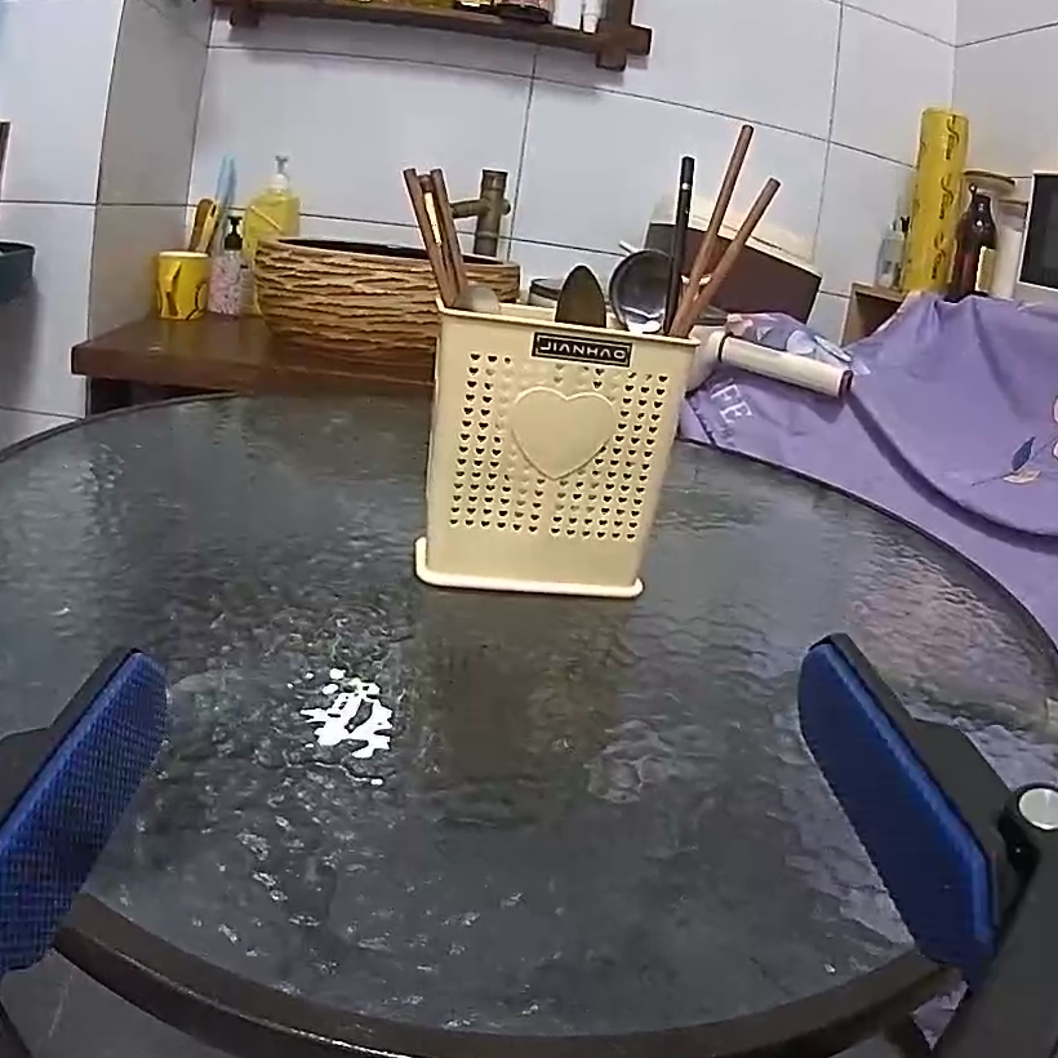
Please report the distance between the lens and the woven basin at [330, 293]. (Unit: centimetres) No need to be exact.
98 cm
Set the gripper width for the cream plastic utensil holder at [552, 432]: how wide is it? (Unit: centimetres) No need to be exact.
13 cm
